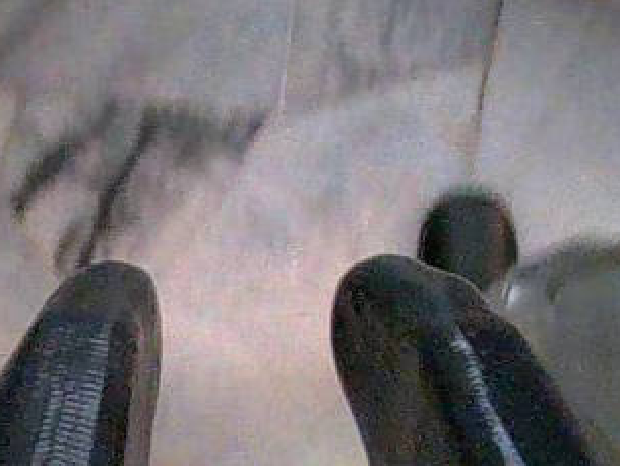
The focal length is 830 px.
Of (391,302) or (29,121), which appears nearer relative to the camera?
(391,302)

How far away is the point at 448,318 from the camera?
0.079m

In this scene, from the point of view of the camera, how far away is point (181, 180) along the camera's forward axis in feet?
2.140

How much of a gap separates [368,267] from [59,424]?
4.6 centimetres

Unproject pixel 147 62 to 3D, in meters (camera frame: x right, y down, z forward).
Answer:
(-0.129, -0.136, 0.650)

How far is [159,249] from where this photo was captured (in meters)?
0.656

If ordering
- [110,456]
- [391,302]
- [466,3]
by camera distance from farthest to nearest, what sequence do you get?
[466,3] > [391,302] > [110,456]

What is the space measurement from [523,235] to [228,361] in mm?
243

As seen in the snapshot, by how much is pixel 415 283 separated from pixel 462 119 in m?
0.569

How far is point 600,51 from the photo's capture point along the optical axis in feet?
2.084

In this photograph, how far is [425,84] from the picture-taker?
641mm

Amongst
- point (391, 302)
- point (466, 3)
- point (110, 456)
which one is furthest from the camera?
point (466, 3)

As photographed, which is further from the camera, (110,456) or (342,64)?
(342,64)

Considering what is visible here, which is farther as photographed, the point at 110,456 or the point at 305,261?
the point at 305,261

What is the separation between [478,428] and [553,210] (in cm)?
59.7

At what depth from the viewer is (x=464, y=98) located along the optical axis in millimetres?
640

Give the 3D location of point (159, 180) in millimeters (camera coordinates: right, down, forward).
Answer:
(-120, -42, 654)

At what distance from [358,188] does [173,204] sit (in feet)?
0.476

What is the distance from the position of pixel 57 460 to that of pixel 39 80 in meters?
0.646

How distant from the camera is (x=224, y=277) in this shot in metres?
0.653

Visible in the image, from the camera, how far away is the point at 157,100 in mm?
651

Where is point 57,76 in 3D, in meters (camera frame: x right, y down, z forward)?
(-0.204, -0.127, 0.654)

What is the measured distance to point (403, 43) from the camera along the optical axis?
2.102 ft
